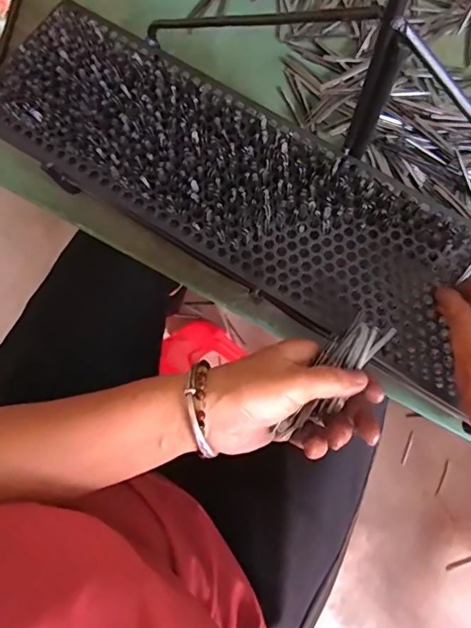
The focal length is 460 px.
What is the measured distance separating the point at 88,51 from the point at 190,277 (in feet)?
0.745

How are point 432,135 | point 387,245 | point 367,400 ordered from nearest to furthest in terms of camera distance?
point 367,400 < point 387,245 < point 432,135

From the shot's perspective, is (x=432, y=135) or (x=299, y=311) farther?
(x=432, y=135)

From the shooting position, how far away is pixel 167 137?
373 millimetres

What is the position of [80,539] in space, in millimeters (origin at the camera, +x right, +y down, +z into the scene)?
(-79, 113, 282)

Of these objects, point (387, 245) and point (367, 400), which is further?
point (387, 245)

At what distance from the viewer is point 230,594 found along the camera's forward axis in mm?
399

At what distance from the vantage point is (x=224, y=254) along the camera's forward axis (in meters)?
0.377

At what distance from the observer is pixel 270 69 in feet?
1.490

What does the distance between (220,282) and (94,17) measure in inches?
11.00

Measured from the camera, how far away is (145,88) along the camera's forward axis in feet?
1.251

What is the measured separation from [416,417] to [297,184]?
0.796 meters

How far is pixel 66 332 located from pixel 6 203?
677mm

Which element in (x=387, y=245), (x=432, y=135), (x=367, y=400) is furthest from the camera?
(x=432, y=135)

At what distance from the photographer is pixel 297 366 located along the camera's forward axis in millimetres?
316

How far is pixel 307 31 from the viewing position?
1.479 ft

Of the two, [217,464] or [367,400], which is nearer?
[367,400]

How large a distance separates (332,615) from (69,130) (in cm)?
102.5

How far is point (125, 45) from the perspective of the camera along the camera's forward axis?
1.292ft

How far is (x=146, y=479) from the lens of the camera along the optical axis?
420 mm

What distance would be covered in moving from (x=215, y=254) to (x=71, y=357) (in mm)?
293

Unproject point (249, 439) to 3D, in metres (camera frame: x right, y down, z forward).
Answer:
(0.012, 0.076, 0.326)

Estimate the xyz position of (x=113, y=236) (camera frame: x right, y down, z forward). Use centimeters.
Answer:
(-11.7, -8.4, 45.6)
